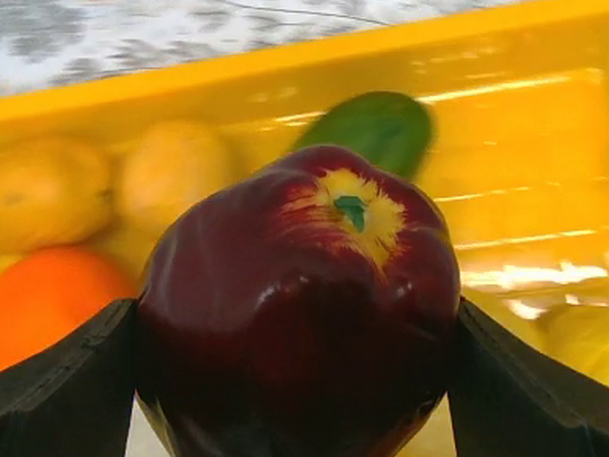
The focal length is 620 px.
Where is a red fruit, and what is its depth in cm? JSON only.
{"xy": [299, 297], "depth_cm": 10.5}
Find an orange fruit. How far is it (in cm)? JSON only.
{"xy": [55, 289], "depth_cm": 27.7}
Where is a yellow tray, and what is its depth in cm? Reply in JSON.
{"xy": [572, 157], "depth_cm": 30.6}
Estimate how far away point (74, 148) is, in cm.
30.4
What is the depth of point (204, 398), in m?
0.11
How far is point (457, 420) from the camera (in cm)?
13.1
